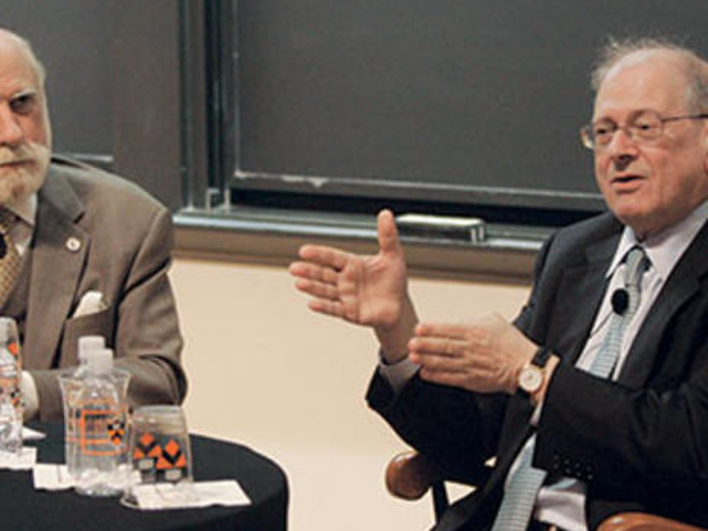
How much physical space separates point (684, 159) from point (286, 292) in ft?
10.4

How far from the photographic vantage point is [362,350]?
8.61m

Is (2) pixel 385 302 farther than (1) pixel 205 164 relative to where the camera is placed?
No

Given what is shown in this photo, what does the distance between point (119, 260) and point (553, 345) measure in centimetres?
121

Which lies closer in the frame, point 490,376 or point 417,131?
point 490,376

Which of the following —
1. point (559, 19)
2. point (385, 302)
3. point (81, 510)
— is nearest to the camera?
point (81, 510)

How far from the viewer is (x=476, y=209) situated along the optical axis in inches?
333

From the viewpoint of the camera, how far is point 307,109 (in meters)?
8.65

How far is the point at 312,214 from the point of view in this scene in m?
8.78

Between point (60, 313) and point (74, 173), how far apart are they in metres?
0.59

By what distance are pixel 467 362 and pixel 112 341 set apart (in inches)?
58.1

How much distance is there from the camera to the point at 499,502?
6.02 m

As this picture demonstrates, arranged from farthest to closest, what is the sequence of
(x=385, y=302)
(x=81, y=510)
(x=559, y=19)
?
(x=559, y=19), (x=385, y=302), (x=81, y=510)

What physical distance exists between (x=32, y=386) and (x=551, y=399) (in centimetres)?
128

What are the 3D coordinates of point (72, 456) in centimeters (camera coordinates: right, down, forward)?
(-51, 35, 519)

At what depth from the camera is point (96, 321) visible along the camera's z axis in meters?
6.69

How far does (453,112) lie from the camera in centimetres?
832

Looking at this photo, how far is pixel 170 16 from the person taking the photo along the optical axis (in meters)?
8.68

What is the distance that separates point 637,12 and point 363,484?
5.74 feet

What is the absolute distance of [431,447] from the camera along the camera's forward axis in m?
6.20

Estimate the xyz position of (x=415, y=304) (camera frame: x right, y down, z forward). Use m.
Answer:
(0.18, 0.11, 8.36)

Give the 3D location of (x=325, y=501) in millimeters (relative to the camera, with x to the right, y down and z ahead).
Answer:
(-87, 725, 8780)

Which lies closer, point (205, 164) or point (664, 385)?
point (664, 385)
